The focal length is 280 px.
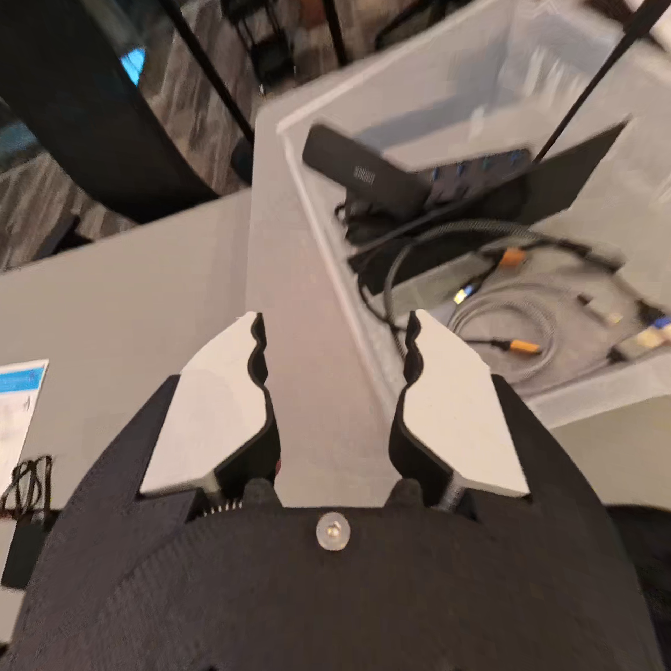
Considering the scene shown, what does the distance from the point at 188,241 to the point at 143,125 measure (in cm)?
33.0

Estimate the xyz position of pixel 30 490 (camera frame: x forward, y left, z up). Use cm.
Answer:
(49.5, 53.7, -27.3)

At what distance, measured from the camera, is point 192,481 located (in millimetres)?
60

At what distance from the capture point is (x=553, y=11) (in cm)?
19.6

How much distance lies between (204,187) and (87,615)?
35.99 inches

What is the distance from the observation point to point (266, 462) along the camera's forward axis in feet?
0.240

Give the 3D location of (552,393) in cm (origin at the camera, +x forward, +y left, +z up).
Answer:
(20.7, -16.0, -4.3)

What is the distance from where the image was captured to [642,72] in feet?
0.535

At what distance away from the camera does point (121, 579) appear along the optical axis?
0.046 metres

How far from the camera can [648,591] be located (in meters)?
0.152

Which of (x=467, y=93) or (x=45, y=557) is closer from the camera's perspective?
(x=45, y=557)

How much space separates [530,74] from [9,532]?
3.146ft

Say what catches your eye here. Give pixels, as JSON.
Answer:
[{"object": "clear tub", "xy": [326, 232]}]

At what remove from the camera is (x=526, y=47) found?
22.4 cm

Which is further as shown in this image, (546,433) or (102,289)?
(102,289)

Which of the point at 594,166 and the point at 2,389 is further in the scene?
the point at 2,389

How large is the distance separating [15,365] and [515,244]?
97.3cm

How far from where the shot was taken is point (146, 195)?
83.3 centimetres
